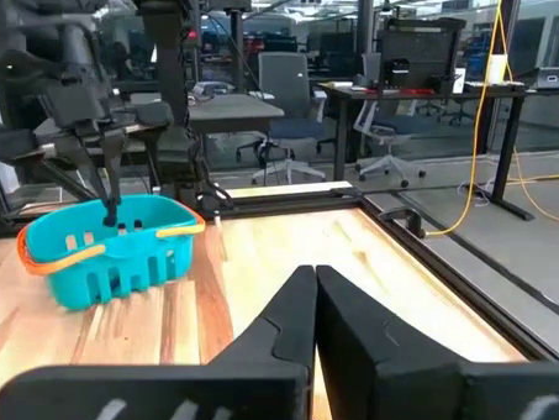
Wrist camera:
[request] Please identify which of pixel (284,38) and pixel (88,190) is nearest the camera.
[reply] Pixel (88,190).
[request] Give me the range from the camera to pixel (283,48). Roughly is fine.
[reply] 3.7m.
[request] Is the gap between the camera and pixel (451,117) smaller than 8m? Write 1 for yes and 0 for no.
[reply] 1
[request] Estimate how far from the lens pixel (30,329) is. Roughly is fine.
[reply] 0.5m.
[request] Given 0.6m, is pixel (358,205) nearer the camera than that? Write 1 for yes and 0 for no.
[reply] 0
